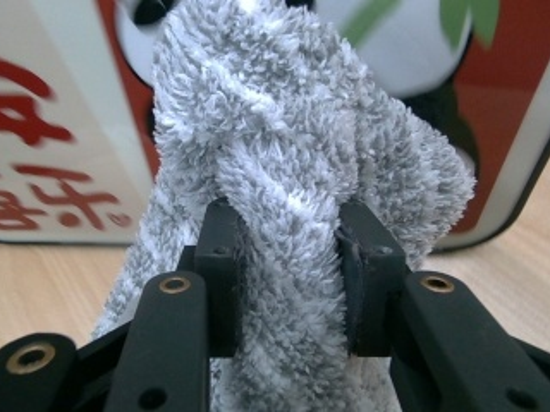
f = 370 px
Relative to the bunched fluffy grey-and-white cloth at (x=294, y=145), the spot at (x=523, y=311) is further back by 8.2 cm.
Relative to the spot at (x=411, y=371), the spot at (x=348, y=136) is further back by 2.0 cm.
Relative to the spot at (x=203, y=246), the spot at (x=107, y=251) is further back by 13.9 cm.
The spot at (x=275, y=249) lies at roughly 8.6 cm from the camera.
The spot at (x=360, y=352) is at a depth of 8.2 cm.
